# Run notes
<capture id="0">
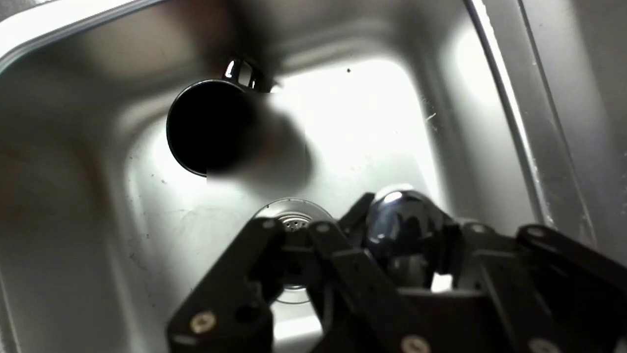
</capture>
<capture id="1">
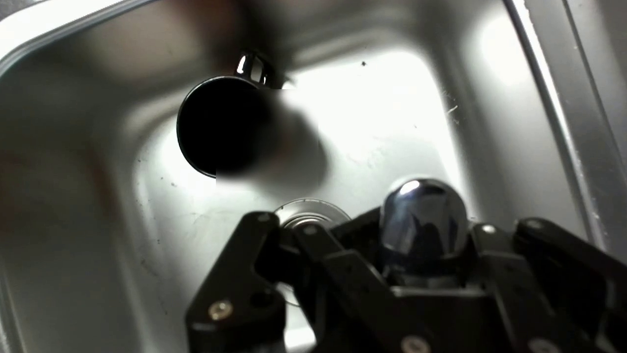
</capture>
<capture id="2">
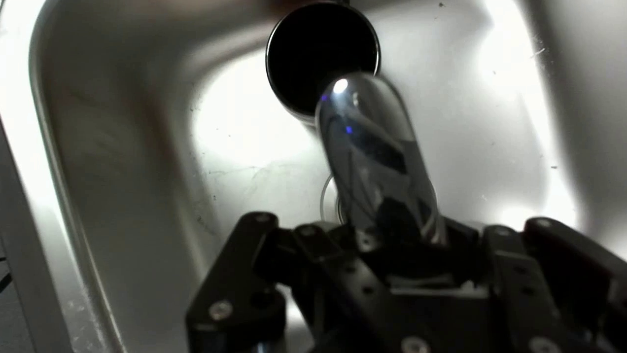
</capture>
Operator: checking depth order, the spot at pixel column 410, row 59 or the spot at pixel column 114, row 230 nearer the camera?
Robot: Looks like the spot at pixel column 114, row 230.
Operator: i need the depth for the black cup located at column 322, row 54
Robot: I'd estimate 279 mm.
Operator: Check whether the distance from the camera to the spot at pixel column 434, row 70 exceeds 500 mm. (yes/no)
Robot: no
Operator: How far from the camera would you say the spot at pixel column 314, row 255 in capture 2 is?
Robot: Close to 108 mm.
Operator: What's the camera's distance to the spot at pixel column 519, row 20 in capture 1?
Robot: Somewhere near 235 mm.
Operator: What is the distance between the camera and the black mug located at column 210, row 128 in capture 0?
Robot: Close to 326 mm.
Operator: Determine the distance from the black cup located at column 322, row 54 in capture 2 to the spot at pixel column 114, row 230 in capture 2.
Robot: approx 208 mm
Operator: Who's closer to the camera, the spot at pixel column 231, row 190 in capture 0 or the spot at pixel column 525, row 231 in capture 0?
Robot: The spot at pixel column 525, row 231 in capture 0, it seems.
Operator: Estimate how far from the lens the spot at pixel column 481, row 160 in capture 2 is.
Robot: 369 mm, roughly.
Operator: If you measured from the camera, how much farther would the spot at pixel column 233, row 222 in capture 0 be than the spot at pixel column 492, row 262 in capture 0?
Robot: The spot at pixel column 233, row 222 in capture 0 is farther by 325 mm.
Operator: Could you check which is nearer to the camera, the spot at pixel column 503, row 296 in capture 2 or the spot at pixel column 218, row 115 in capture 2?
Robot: Going with the spot at pixel column 503, row 296 in capture 2.
